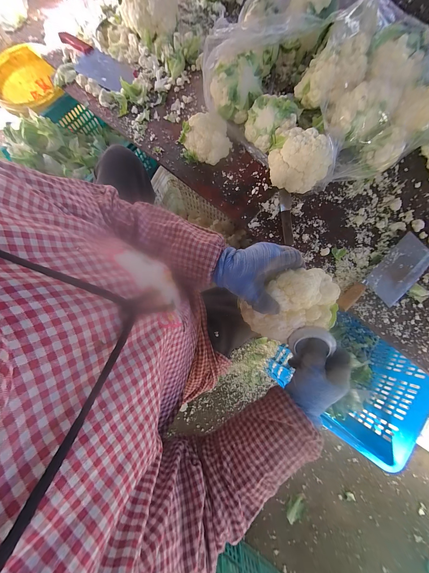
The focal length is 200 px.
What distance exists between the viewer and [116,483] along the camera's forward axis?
0.429 ft

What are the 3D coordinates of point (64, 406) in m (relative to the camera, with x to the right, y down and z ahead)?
(-0.091, 0.072, 0.121)

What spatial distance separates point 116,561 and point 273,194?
0.637m

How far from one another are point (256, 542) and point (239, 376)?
0.558 meters

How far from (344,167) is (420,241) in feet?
0.865

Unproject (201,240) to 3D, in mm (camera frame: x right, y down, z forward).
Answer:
(-19, -65, 281)

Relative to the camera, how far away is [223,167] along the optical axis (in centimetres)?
56.9

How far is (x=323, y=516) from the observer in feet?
2.327

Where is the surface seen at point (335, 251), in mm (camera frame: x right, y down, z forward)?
(316, -91, 520)

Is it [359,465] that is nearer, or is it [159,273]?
[159,273]

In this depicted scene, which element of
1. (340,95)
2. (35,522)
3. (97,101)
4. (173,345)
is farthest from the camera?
(97,101)

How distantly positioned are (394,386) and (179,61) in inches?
47.54

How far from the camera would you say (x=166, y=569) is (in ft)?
0.560

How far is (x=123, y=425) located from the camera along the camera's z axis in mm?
143

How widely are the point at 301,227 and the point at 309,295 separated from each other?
0.340 metres

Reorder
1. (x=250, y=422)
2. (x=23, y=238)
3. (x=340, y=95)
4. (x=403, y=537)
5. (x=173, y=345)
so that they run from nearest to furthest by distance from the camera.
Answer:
(x=23, y=238) → (x=173, y=345) → (x=250, y=422) → (x=340, y=95) → (x=403, y=537)

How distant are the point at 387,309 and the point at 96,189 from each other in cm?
66.2

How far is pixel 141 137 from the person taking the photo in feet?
1.964

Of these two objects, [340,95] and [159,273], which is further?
[340,95]

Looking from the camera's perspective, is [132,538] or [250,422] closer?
[132,538]

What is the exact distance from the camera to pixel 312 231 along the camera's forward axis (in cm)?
53.1

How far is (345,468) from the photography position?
2.362 ft

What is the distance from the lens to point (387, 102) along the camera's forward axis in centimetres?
45.3
